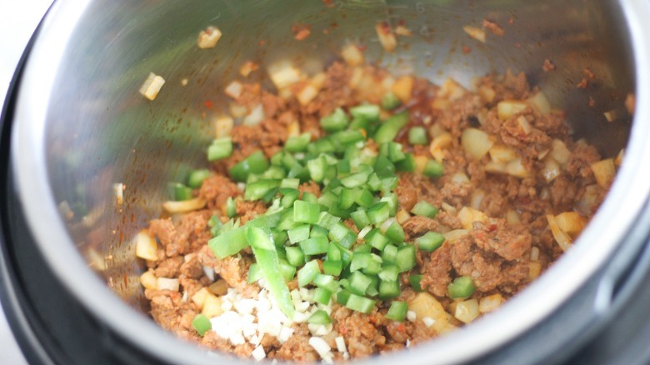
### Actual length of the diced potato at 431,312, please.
0.7 in.

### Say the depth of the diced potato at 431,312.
15.1 in.

